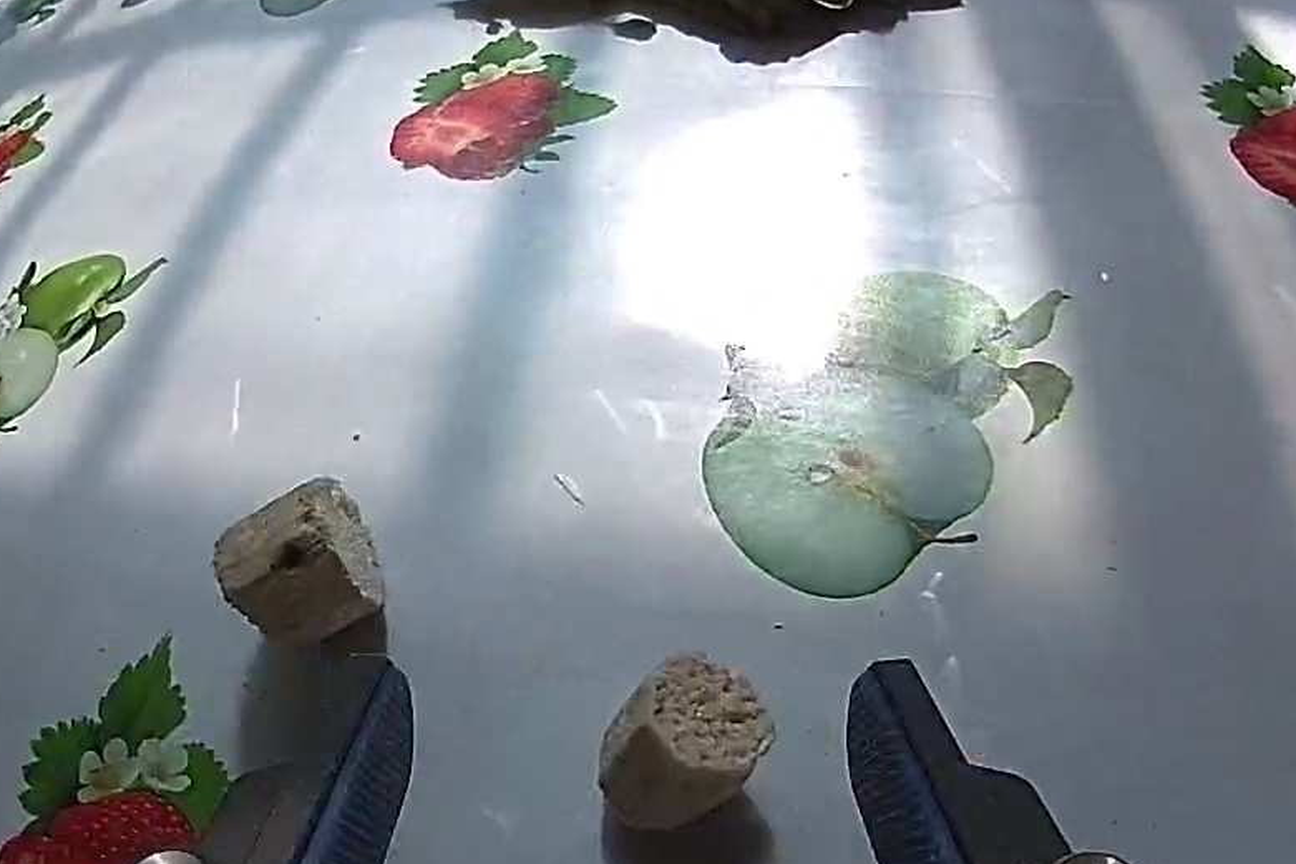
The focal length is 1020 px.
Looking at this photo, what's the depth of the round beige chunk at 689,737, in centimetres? Roughly 14.9 centimetres.
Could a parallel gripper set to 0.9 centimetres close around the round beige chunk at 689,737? No.
